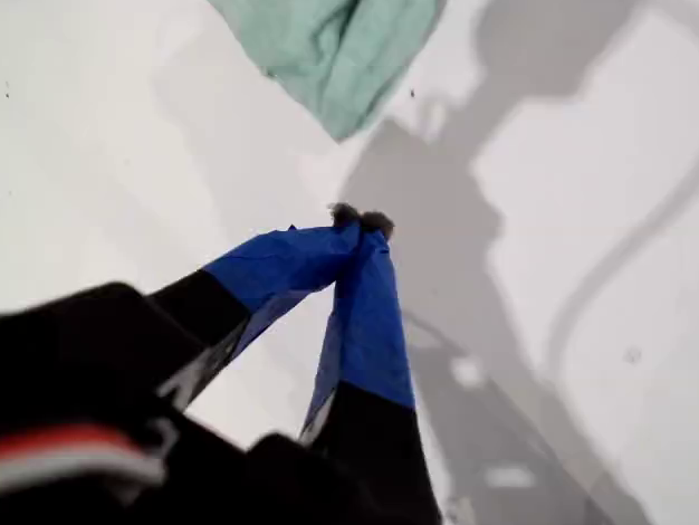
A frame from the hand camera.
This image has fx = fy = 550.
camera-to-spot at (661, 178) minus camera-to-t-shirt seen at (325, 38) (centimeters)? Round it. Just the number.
-3
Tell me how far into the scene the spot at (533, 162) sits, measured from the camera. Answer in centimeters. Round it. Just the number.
22
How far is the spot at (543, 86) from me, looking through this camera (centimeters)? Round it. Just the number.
21
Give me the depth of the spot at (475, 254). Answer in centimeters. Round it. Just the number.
24
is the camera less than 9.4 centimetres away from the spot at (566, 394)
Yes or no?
no
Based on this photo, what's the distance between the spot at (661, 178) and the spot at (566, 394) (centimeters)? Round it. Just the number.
9
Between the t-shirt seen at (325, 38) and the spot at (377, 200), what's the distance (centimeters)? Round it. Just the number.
7
